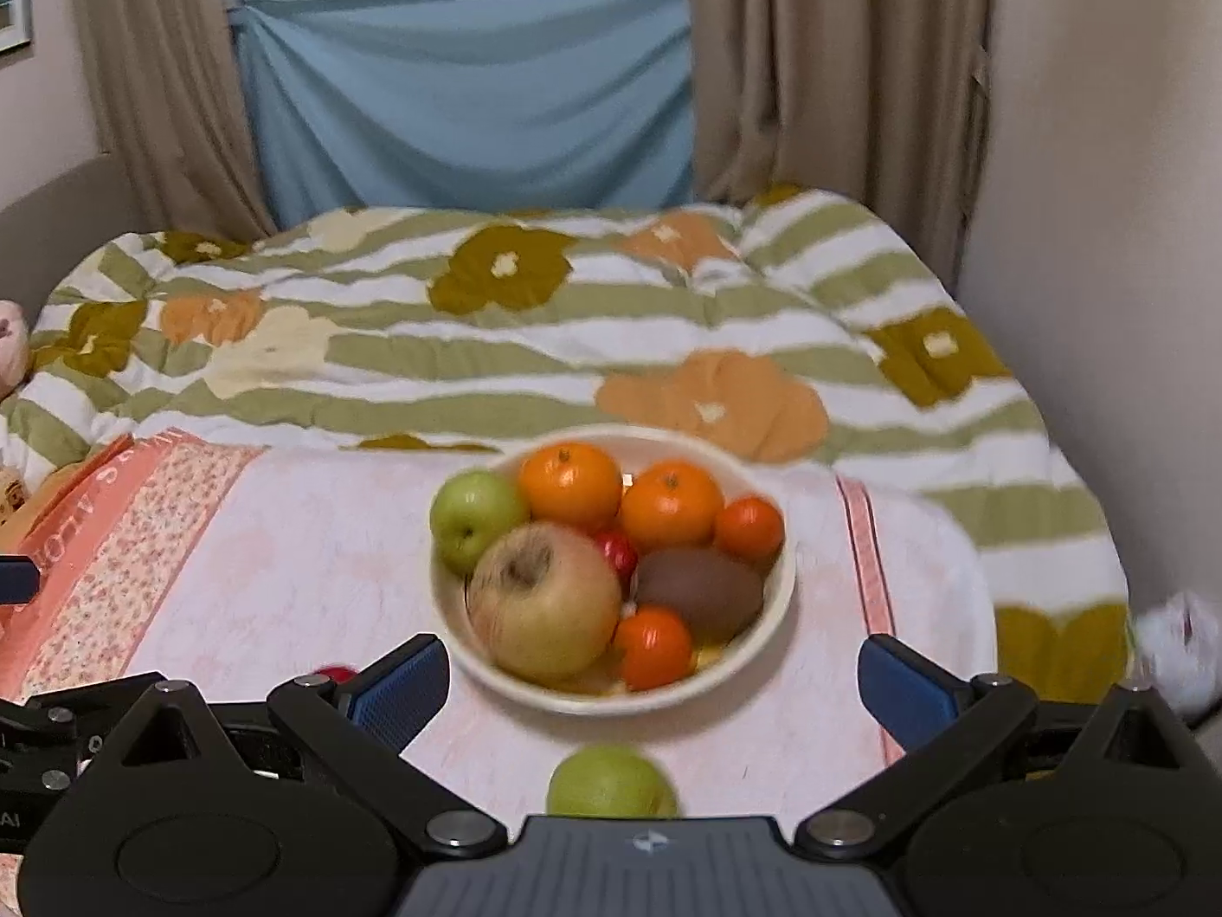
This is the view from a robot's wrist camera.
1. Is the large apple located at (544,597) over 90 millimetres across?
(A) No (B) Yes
A
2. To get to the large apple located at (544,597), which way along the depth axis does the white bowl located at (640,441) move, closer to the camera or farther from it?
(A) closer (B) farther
A
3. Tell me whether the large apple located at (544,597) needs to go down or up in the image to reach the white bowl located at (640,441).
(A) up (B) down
A
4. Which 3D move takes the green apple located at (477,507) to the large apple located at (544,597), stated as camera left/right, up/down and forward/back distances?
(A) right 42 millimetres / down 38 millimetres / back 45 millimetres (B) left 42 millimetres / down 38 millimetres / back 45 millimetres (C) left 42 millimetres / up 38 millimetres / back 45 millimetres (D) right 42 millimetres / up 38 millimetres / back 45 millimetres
A
